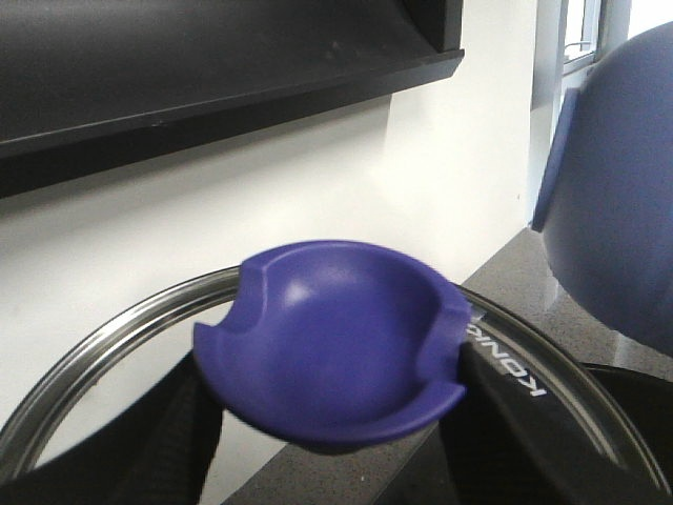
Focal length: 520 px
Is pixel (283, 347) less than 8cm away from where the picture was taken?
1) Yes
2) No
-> 2
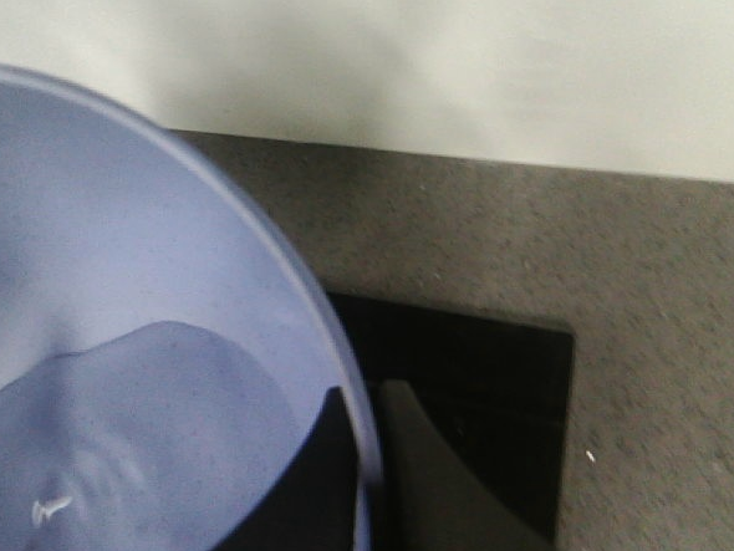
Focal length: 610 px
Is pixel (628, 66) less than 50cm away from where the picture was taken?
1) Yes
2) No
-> 1
